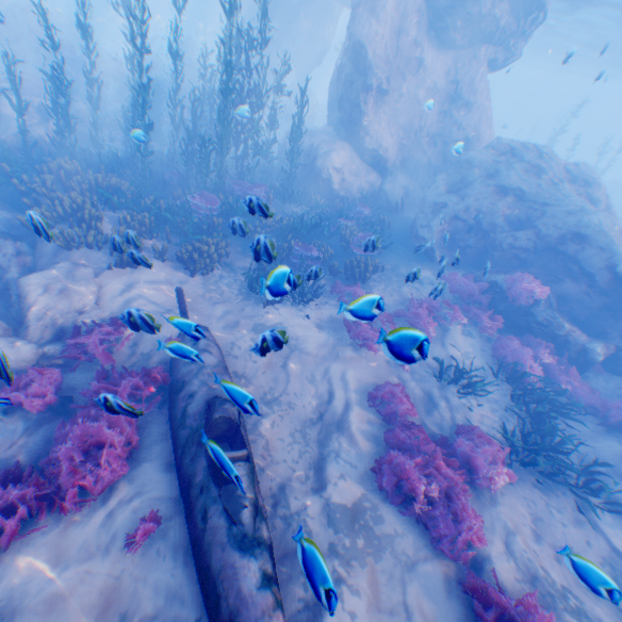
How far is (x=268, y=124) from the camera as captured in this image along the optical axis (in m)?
15.4

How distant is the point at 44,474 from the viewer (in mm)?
5476

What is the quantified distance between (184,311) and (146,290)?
4.66 ft

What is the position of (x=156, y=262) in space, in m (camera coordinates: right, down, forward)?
(-4.81, -1.51, 10.40)

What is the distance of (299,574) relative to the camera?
4.96m

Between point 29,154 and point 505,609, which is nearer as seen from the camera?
point 505,609

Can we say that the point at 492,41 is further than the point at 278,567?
Yes

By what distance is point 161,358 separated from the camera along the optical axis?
26.4ft

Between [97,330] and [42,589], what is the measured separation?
4.75 m

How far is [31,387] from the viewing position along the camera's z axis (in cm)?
638

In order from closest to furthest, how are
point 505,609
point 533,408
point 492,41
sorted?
point 505,609 < point 533,408 < point 492,41

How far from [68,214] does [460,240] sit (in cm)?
1444

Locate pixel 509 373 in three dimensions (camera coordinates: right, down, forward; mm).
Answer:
(6008, 1878, 10536)

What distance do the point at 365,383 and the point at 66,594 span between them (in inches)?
271

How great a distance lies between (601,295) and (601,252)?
5.00ft

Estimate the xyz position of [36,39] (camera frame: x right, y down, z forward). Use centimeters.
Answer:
(-1793, -1772, 2146)

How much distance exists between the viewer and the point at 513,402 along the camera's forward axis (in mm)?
9926

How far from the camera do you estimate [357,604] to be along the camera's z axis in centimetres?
479

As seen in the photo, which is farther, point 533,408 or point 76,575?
point 533,408

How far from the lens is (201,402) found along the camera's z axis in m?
6.51

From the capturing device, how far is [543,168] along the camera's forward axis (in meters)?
15.1

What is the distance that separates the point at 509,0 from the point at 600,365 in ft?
55.5

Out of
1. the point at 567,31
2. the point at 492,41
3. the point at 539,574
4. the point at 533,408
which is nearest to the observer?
the point at 539,574
